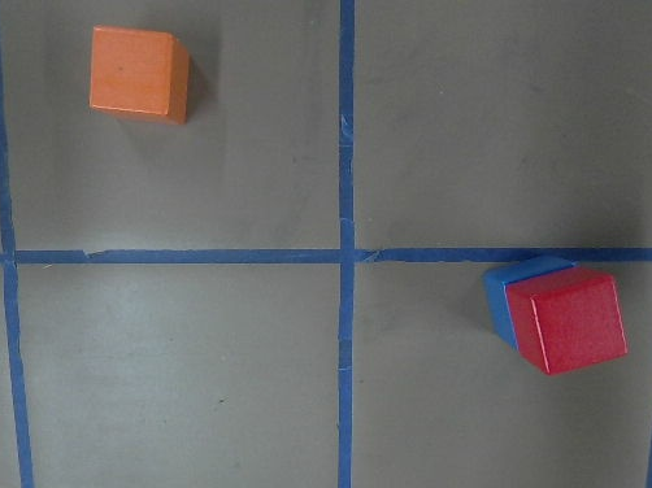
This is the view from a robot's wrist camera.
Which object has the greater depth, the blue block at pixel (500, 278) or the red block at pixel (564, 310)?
The blue block
